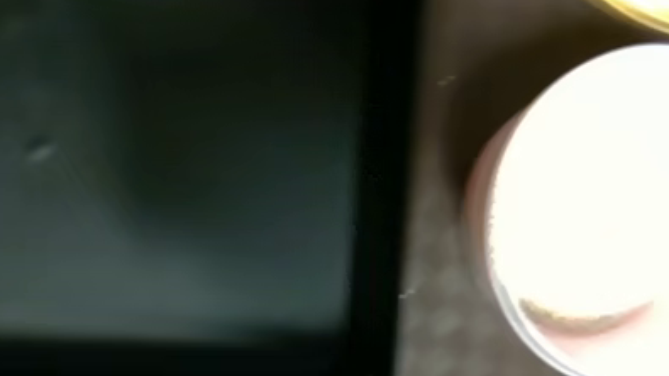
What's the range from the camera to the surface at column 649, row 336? Roughly 23.9 cm.
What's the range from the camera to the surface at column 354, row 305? Roughly 22.4 cm.
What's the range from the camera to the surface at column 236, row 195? Roughly 21.6 cm.
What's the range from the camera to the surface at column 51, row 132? Roughly 20.0 cm.
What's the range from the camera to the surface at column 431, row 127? Roughly 23.5 cm.
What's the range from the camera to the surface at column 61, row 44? Roughly 20.1 cm.
